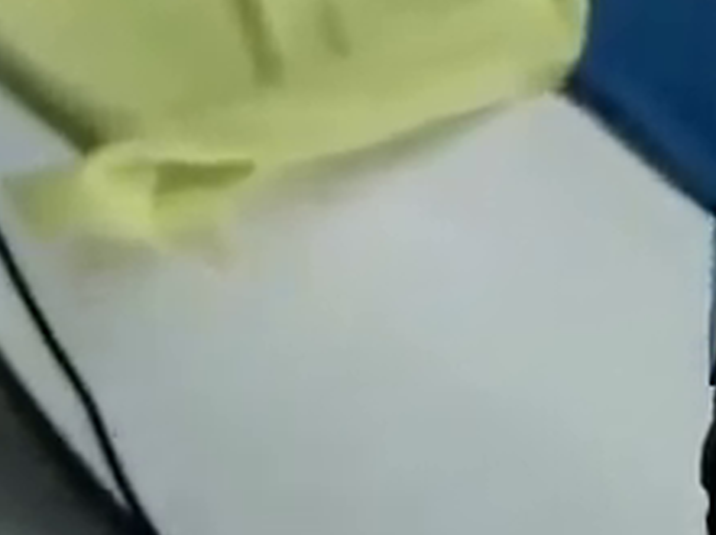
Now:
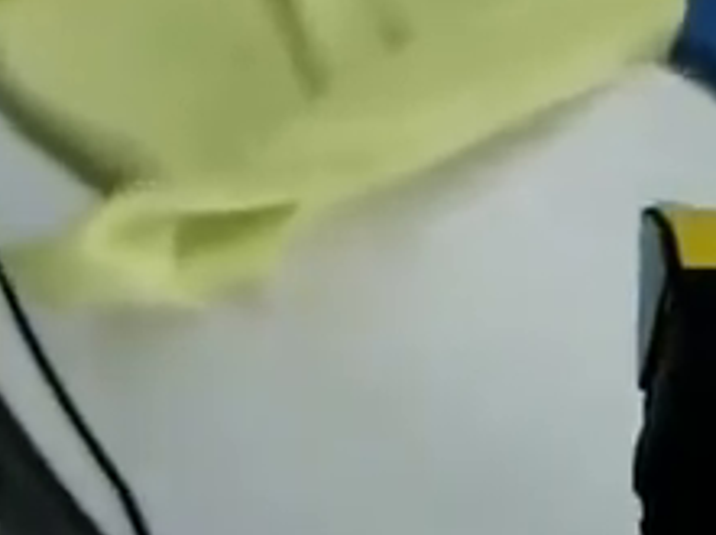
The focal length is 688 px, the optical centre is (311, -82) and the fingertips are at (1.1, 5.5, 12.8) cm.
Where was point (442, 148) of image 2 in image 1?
[372, 135]
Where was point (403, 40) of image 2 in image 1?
[346, 50]
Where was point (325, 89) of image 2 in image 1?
[278, 81]
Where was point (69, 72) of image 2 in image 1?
[56, 43]
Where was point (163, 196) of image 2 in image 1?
[147, 145]
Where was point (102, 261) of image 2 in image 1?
[94, 191]
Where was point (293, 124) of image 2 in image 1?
[250, 104]
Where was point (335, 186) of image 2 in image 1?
[286, 153]
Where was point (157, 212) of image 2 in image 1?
[142, 156]
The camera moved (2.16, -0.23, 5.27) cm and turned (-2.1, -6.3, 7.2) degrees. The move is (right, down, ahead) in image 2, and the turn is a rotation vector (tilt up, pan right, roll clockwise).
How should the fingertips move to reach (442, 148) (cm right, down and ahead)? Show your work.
Match in image 1: (372, 135)
Lens distortion: small
Corrected for the turn = (372, 135) rotated by (2.1, 6.3, -7.2) degrees = (474, 97)
Shift in y = 97 - 148 = -51 px
Pixels from centre = 97 - (-82) = 179 px
Depth = (focal length * move down - pixels from centre * move ahead) / shift = (688 * (-0.23) - 179 * 5.27) / (-51) = (-158.24 - 943.33) / (-51) = -1101.57 / (-51) = 21.6 cm
Right of the camera ≈ 4.3 cm
Down from the camera ≈ 7.6 cm
From the fingertips = (right, down, depth) - fingertips = (4.3, 7.6, 21.6) - (1.1, 5.5, 12.8) = (3.2, 2.1, 8.8) cm
If I closed now, would that point be between the fingertips? no
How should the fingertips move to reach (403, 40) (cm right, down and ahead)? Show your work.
Match in image 1: (346, 50)
Lens distortion: small
Corrected for the turn = (346, 50) rotated by (2.1, 6.3, -7.2) degrees = (437, 15)
Shift in x = 437 - 403 = 34 px
Pixels from centre = 437 - 311 = 126 px
Depth = (focal length * move right - pixels from centre * move ahead) / shift = (688 * 2.16 - 126 * 5.27) / 34 = (1486.08 - 664.02) / 34 = 822.06 / 34 = 24.2 cm
Right of the camera = (x - centre x) * depth / focal length = (403 - 311) * 24.2 / 688 = 3.2 cm
Down from the camera = (y - centre y) * depth / focal length = (40 - (-82)) * 24.2 / 688 = 4.3 cm
From the fingertips = (right, down, depth) - fingertips = (3.2, 4.3, 24.2) - (1.1, 5.5, 12.8) = (2.1, -1.2, 11.4) cm
If I closed now, would that point be between the fingertips? no
